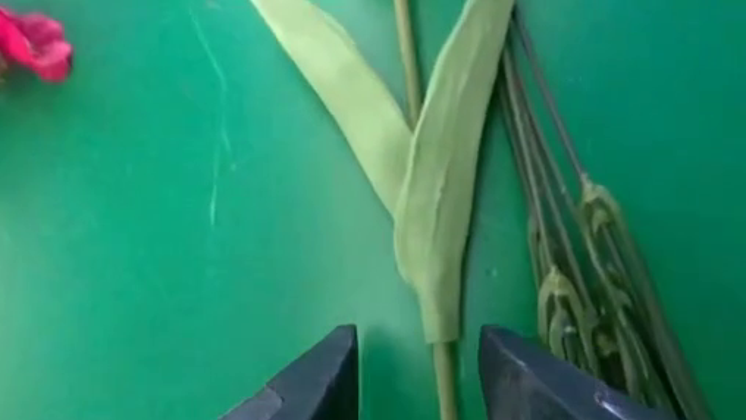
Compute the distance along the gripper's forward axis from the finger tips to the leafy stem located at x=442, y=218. ~1.3 centimetres.
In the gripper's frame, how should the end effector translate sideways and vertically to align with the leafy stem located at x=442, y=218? 0.6 centimetres right, 2.8 centimetres up.
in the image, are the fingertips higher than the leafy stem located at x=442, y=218 No.
